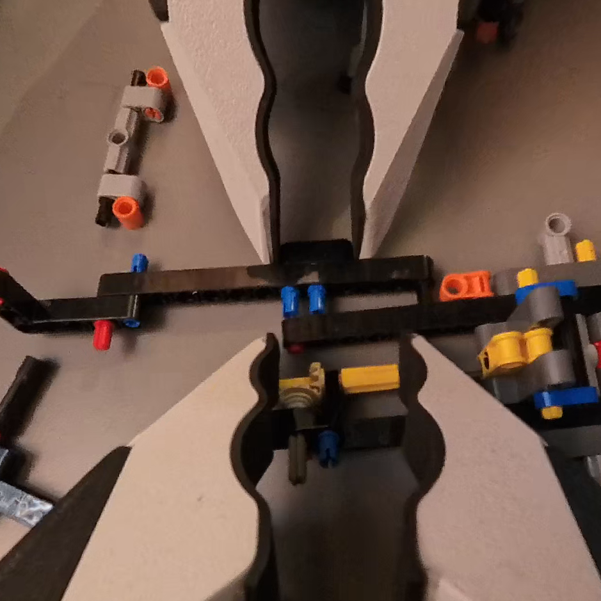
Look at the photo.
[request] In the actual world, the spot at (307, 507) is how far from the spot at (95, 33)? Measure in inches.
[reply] Approx. 7.6 in
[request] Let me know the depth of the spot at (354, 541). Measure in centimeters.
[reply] Approx. 13.3 cm
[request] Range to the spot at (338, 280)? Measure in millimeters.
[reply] Approx. 158 mm
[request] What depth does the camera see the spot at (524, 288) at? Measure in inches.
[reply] Approx. 5.1 in
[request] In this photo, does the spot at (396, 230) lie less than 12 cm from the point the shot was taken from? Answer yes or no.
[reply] No
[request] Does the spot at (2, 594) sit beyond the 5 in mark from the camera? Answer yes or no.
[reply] No
